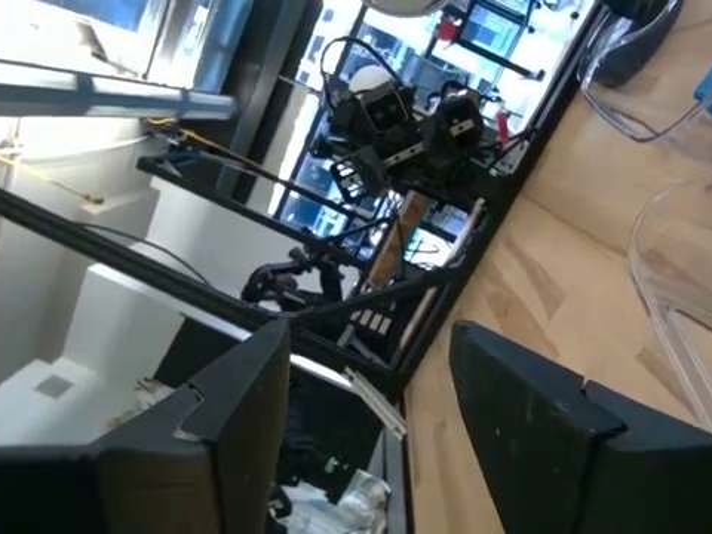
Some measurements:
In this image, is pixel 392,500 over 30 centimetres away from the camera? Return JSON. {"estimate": true}
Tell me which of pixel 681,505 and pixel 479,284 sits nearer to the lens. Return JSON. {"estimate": "pixel 681,505"}
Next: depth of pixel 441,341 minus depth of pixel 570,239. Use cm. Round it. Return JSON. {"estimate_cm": 25}
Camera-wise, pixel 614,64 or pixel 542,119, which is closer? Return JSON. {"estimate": "pixel 614,64"}
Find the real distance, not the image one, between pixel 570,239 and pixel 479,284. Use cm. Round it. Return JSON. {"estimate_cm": 21}
